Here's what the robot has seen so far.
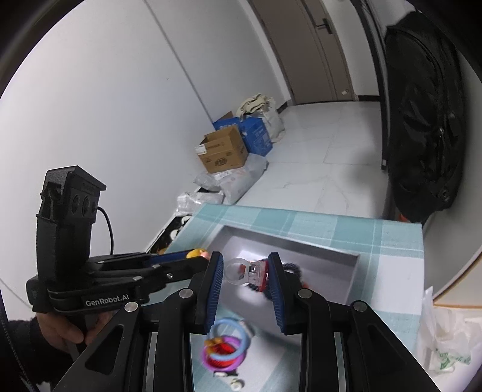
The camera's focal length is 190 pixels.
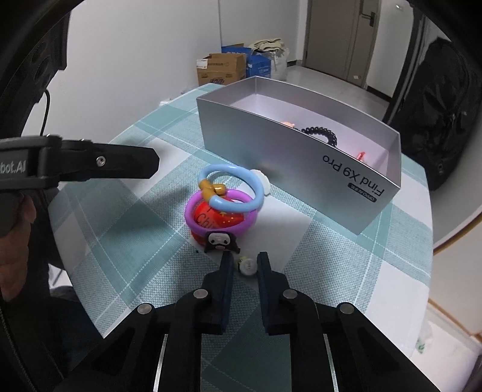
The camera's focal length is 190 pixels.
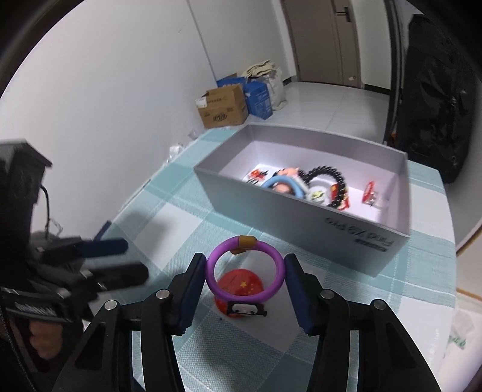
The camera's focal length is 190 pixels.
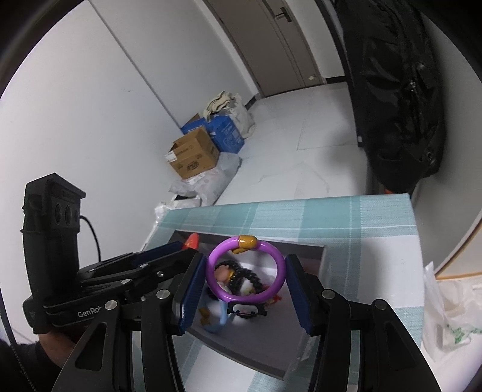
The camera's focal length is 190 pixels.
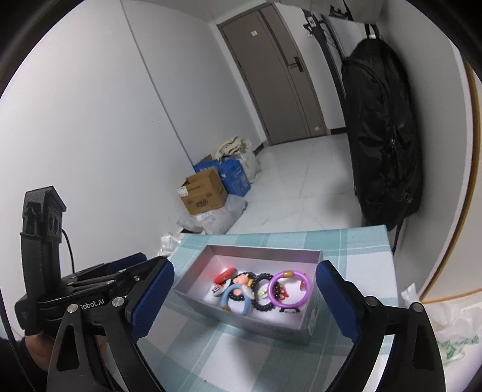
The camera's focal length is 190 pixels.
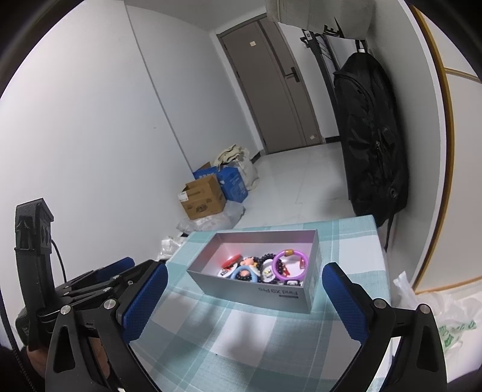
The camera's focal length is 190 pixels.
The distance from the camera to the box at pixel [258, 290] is 0.209 m.
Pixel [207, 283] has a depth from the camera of 0.258 m.
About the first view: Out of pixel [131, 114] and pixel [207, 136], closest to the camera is pixel [131, 114].
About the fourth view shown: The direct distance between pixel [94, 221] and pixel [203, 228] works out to 0.855 m.
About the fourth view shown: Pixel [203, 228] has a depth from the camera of 0.302 m.
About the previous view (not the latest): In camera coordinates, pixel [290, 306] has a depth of 0.192 m.
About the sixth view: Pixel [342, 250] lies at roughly 0.264 m from the camera.
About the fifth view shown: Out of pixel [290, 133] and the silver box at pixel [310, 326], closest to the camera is the silver box at pixel [310, 326].
